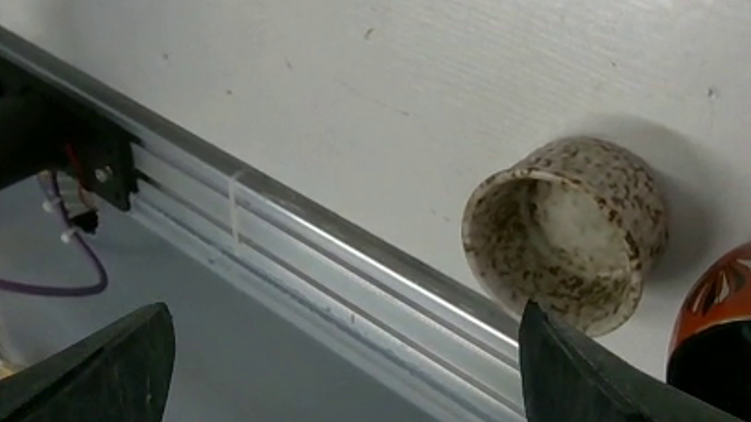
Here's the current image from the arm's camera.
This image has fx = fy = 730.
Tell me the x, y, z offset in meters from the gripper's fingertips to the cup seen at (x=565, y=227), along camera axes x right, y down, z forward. 0.086, -0.020, 0.146
